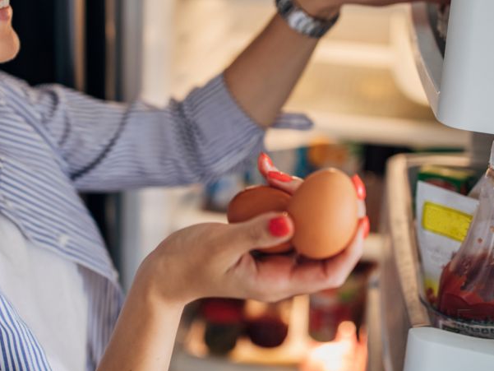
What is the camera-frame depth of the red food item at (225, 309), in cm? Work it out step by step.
Edge pixels: (199, 311), (244, 311)
Real size across the view: about 9.7 cm
Size in pixels = 244 - 199 = 45 px
Focal length: about 900 px
Distance from the camera = focal length * real size / size in pixels = 900 * 9.7 / 45 = 194.0 cm
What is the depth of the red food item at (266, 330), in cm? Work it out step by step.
Edge pixels: (243, 330), (288, 330)
Real size across the view: about 9.6 cm
Size in pixels = 288 - 243 = 45 px
Distance from the camera = focal length * real size / size in pixels = 900 * 9.6 / 45 = 192.0 cm
